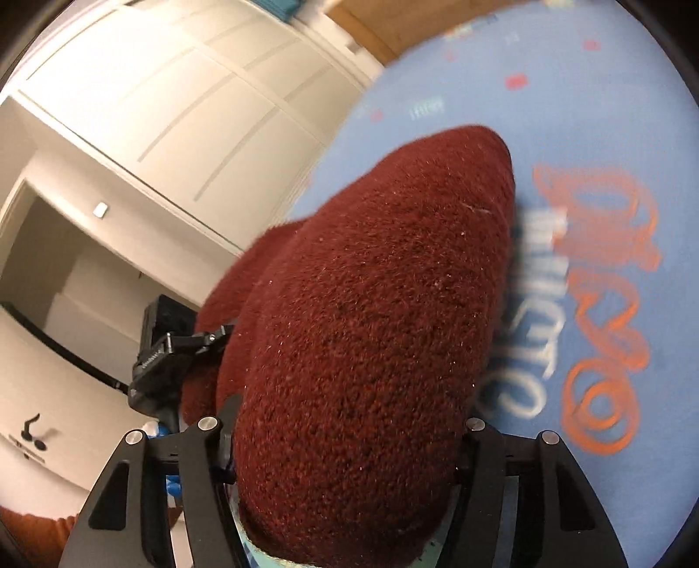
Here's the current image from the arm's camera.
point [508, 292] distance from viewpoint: 6.2 inches
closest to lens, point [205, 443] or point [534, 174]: Point [205, 443]
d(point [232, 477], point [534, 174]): 11.5 inches
